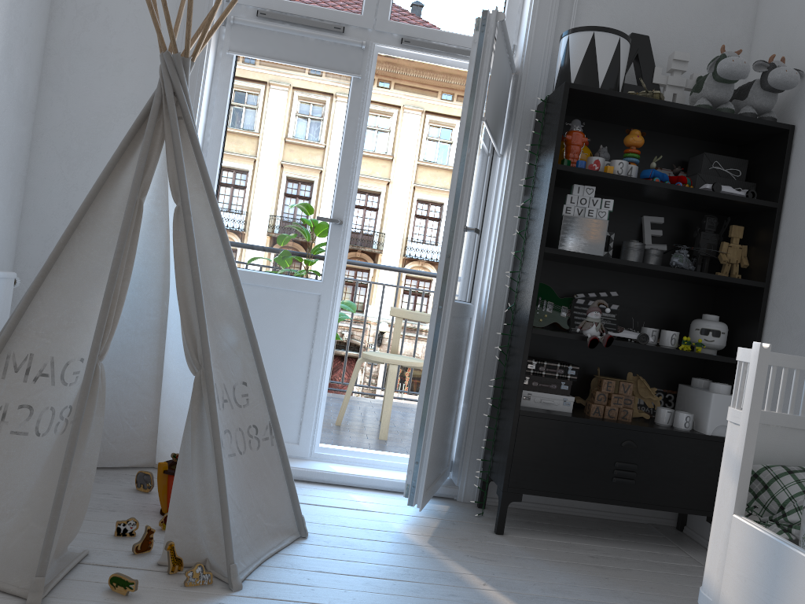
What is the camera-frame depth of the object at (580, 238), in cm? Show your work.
Opposite edges: (560, 231), (606, 238)
Physical size across the line of sight ≈ 17.6 cm
Apparent size = √((606 - 560)² + (238 - 231)²) = 47 px
Focal length ≈ 700 px
Depth = focal length × physical size / apparent size = 700 × 17.6 / 47 = 262.1 cm
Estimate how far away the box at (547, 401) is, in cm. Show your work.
Opposite edges: (521, 397), (573, 404)
Physical size across the line of sight ≈ 20.6 cm
Apparent size = √((573 - 521)² + (404 - 397)²) = 52 px
Depth = focal length × physical size / apparent size = 700 × 20.6 / 52 = 277.3 cm
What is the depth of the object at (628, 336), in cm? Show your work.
Opposite edges: (607, 331), (649, 340)
Physical size across the line of sight ≈ 16.7 cm
Apparent size = √((649 - 607)² + (340 - 331)²) = 43 px
Depth = focal length × physical size / apparent size = 700 × 16.7 / 43 = 271.9 cm
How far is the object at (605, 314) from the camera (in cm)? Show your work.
Opposite edges: (570, 309), (618, 309)
Physical size across the line of sight ≈ 19.8 cm
Apparent size = 618 - 570 = 48 px
Depth = focal length × physical size / apparent size = 700 × 19.8 / 48 = 288.8 cm
